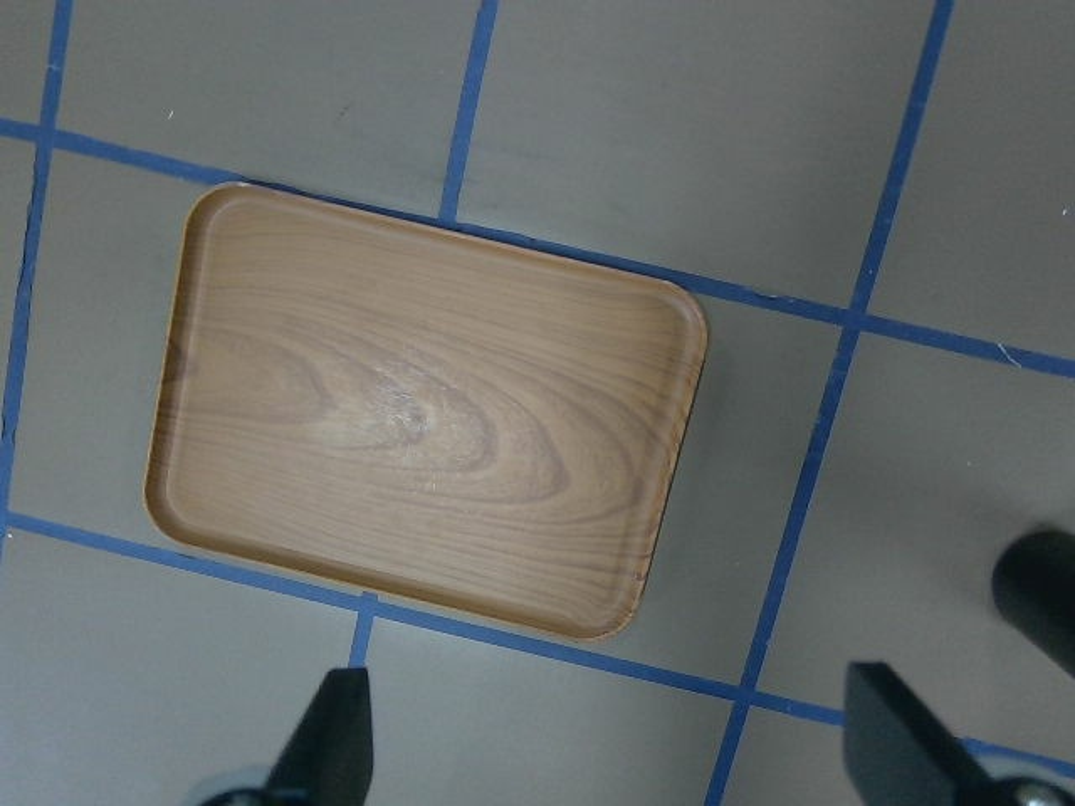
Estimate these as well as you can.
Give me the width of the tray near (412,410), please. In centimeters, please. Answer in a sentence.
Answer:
The span of the tray near (412,410) from edge to edge is 31.3 centimeters.
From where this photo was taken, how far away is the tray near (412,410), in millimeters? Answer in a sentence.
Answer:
In camera coordinates, the tray near (412,410) has a depth of 473 millimeters.
